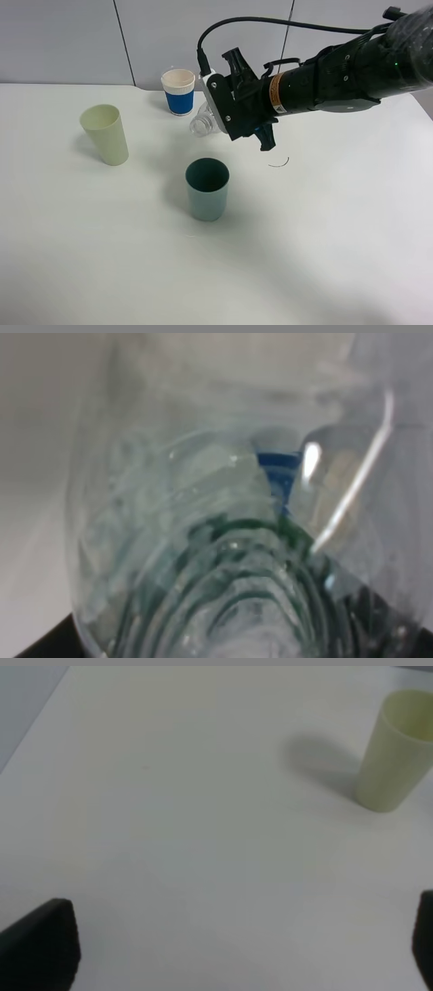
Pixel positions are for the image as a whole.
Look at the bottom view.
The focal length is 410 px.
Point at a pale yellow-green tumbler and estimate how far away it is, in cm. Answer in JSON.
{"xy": [396, 752], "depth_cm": 37.7}
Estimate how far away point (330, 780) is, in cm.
48.8
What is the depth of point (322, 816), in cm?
45.1
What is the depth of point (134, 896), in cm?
37.8
